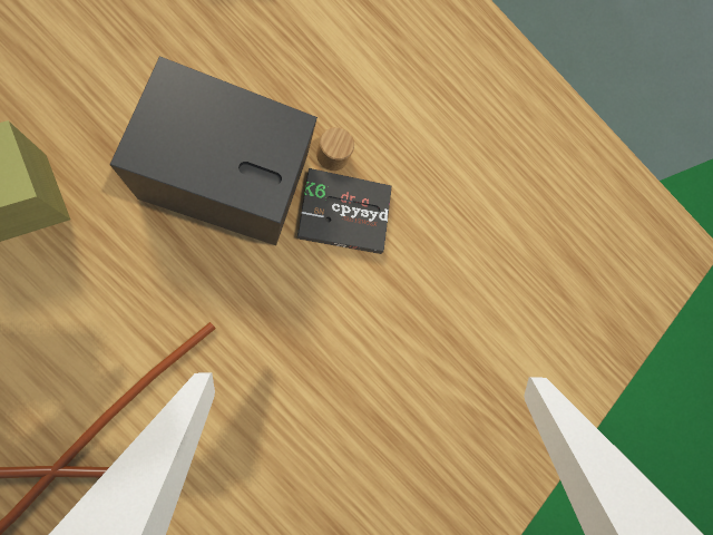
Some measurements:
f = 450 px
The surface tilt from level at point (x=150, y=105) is 0 degrees.
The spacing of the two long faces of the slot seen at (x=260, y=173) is 0.9 centimetres.
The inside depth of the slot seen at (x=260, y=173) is 0.5 centimetres.
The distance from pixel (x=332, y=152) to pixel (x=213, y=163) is 9.7 centimetres.
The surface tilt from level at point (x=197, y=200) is 89 degrees.
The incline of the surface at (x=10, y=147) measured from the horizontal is 1 degree.
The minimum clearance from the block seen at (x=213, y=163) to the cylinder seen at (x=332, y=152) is 0.7 centimetres.
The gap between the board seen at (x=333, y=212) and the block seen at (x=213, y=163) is 0.4 centimetres.
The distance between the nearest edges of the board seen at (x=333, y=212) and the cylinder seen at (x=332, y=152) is 0.5 centimetres.
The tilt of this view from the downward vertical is 16 degrees.
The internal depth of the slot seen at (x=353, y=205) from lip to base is 0.3 centimetres.
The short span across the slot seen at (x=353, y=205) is 0.8 centimetres.
